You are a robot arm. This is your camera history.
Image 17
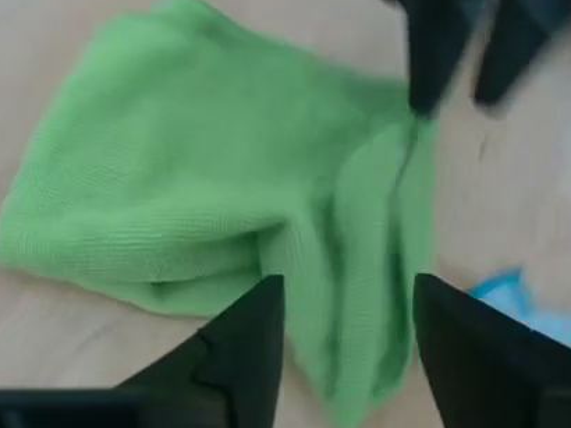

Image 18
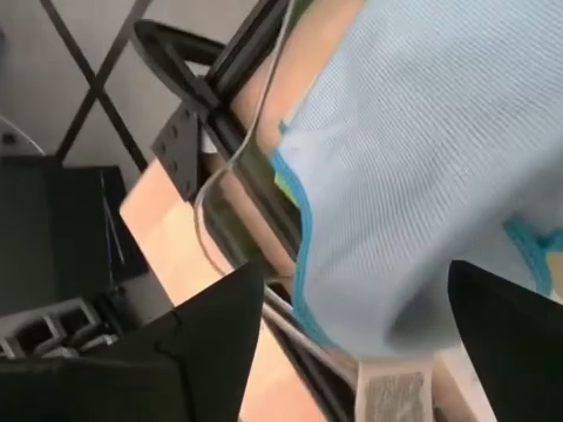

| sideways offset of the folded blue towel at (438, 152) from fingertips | Right: 3.2 centimeters. |
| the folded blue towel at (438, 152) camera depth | 14.0 centimeters. |
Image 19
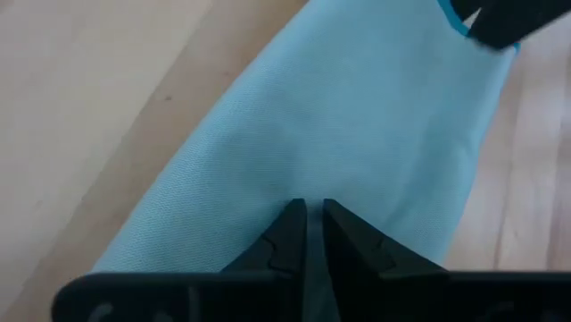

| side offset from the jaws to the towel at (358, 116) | Right: 2.0 centimeters. |
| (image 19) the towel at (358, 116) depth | 12.2 centimeters. |
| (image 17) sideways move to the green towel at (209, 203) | Left: 5.2 centimeters. |
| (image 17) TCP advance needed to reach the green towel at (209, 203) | 8.0 centimeters. |
